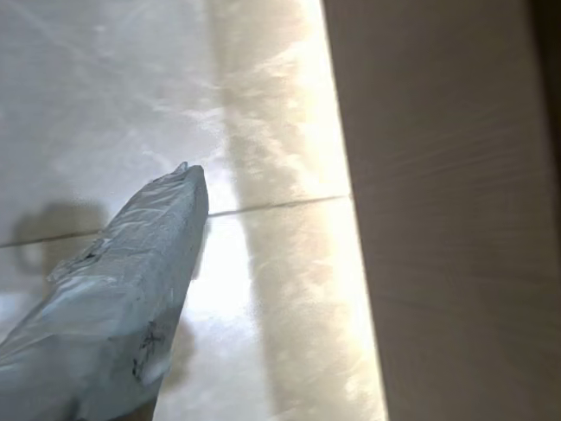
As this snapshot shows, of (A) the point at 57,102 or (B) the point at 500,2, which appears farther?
(A) the point at 57,102

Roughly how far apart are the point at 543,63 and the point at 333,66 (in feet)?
0.93

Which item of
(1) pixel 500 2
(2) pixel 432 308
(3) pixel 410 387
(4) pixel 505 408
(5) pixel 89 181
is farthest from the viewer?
(5) pixel 89 181

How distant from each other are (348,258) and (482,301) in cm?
42.4

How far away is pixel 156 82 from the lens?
0.69 m

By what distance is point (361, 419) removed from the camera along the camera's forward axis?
0.71 metres

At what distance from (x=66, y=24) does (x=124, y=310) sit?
66.3cm

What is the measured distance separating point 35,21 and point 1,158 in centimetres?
15.7

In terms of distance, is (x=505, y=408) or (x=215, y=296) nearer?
(x=505, y=408)

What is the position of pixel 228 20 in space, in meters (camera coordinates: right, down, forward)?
(-0.060, -0.234, 0.714)

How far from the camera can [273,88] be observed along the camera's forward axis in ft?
2.36

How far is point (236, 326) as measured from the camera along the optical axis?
0.69 metres

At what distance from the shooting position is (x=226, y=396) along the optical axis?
2.224 ft

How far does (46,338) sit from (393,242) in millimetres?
351

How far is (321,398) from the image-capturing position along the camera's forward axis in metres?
0.70

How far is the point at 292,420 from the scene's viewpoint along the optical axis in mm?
691

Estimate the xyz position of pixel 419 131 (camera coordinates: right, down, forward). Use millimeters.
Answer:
(89, -50, 349)

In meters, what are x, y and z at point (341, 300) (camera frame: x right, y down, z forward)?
(0.080, 0.116, 0.716)

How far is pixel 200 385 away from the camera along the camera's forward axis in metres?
0.67

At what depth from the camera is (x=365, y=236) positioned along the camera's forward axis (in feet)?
1.55

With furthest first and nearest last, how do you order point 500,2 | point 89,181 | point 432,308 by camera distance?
point 89,181
point 432,308
point 500,2

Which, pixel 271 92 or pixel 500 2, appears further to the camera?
pixel 271 92
